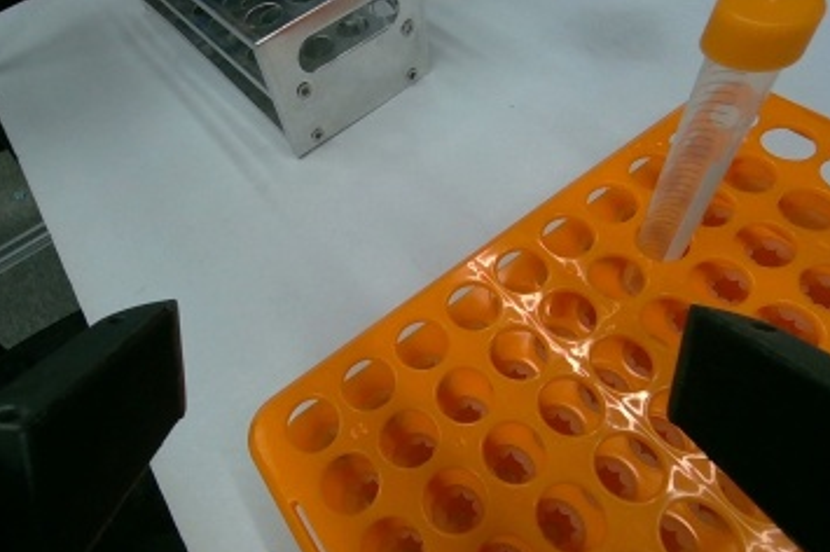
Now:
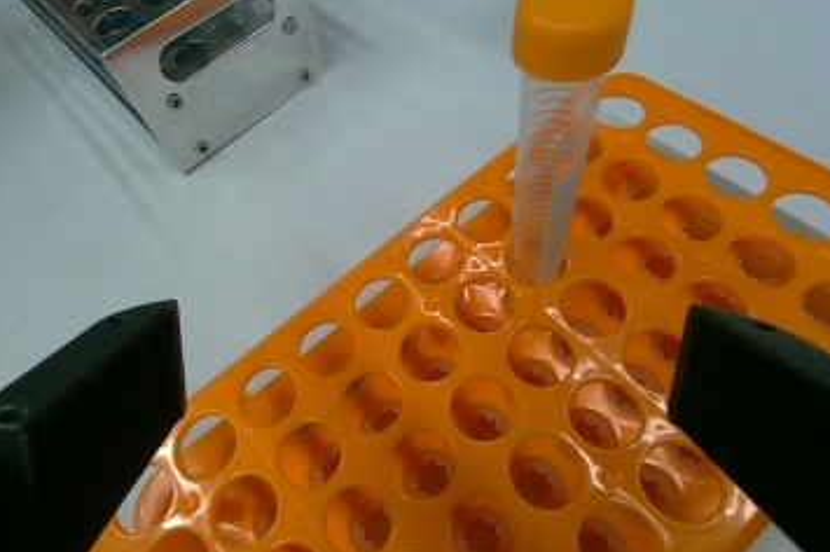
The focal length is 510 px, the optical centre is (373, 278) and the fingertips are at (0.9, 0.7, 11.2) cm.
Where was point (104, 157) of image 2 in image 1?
[220, 140]
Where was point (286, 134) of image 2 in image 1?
[392, 126]
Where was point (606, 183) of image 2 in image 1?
[724, 176]
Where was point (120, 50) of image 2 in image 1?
[273, 39]
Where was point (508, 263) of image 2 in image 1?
[638, 240]
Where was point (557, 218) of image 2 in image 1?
[702, 195]
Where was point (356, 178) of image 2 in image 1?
[463, 170]
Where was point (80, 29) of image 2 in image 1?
[232, 20]
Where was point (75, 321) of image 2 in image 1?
[199, 285]
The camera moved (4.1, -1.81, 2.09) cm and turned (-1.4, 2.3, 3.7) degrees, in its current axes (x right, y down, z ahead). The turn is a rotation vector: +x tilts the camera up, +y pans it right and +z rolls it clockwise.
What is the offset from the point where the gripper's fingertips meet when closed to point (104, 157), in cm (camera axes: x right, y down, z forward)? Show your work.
In image 1: (220, 140)
Lens distortion: small
Corrected for the turn = (220, 140) rotated by (1.4, -2.3, -3.7) degrees = (187, 136)
Parallax in x = 187 - 104 = 83 px
Pixels from centre = 187 - 373 = -186 px
Depth = (focal length * move right - pixels from centre * move ahead) / parallax = (510 * 4.1 - (-186) * 2.09) / 83 = (2091 - (-388.74)) / 83 = 2479.74 / 83 = 29.9 cm
Right of the camera = (x - centre x) * depth / focal length = (104 - 373) * 29.9 / 510 = -15.8 cm
Down from the camera = (y - centre y) * depth / focal length = (157 - 278) * 29.9 / 510 = -7.1 cm
From the fingertips = (right, down, depth) - fingertips = (-15.8, -7.1, 29.9) - (0.9, 0.7, 11.2) = (-16.7, -7.8, 18.7) cm
If I closed now, would that point be between the fingertips? no
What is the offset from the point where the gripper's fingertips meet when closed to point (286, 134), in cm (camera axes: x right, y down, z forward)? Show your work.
In image 1: (392, 126)
Lens distortion: small
Corrected for the turn = (392, 126) rotated by (1.4, -2.3, -3.7) degrees = (361, 112)
Parallax in x = 361 - 286 = 75 px
Pixels from centre = 361 - 373 = -12 px
Depth = (focal length * move right - pixels from centre * move ahead) / parallax = (510 * 4.1 - (-12) * 2.09) / 75 = (2091 - (-25.08)) / 75 = 2116.08 / 75 = 28.2 cm
Right of the camera = (x - centre x) * depth / focal length = (286 - 373) * 28.2 / 510 = -4.8 cm
Down from the camera = (y - centre y) * depth / focal length = (134 - 278) * 28.2 / 510 = -8.0 cm
From the fingertips = (right, down, depth) - fingertips = (-4.8, -8.0, 28.2) - (0.9, 0.7, 11.2) = (-5.7, -8.7, 17.0) cm
If I closed now, would that point be between the fingertips? no
